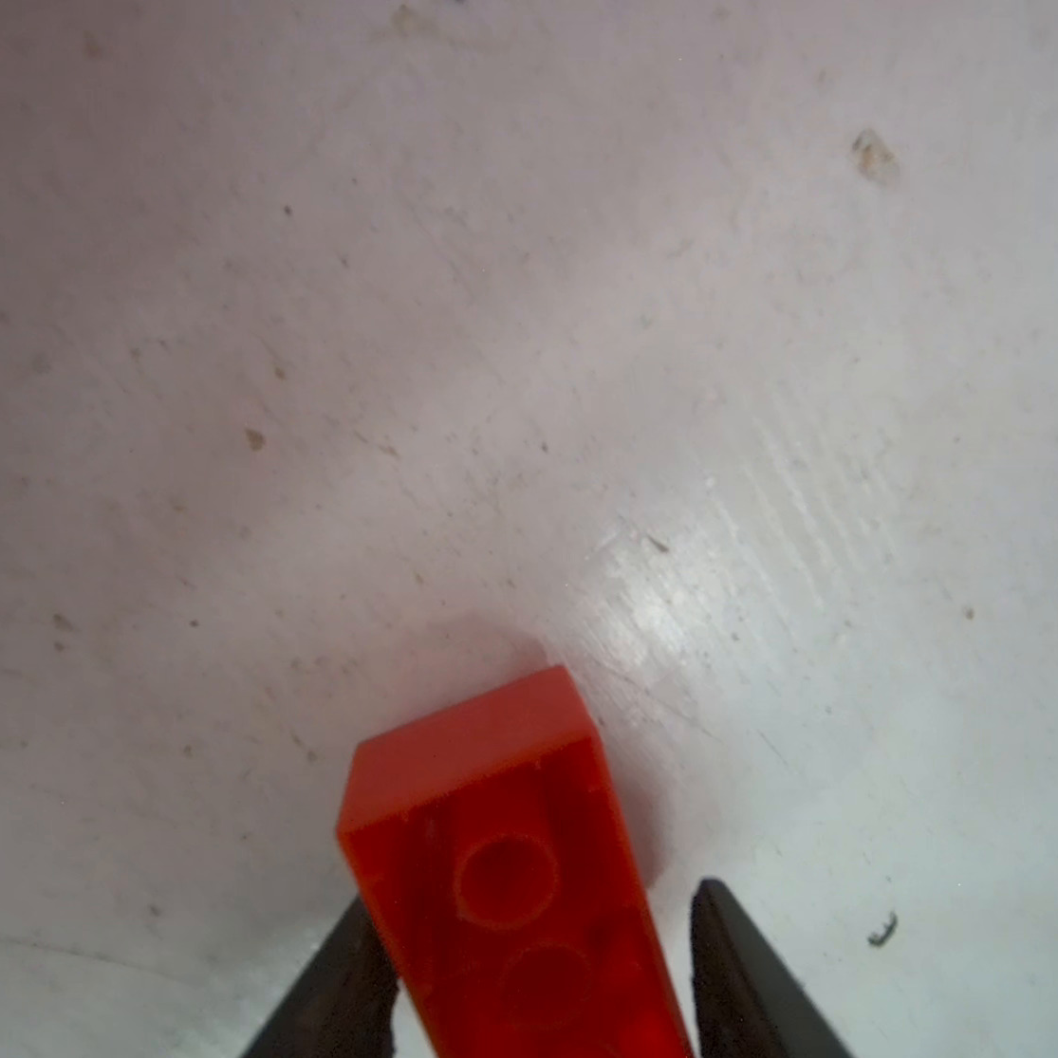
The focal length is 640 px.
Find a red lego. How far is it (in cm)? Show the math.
Position in the image: (484, 832)
Edge pixels: (396, 970), (645, 897)
Apparent size = sqrt((645 - 396)^2 + (970 - 897)^2) = 259 px
Physical size ≈ 3.1 cm
Distance = focal length * physical size / apparent size = 640 * 3.1 / 259 = 7.7 cm
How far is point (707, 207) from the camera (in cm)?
8.7
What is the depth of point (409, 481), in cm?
8.8
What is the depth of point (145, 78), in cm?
7.4
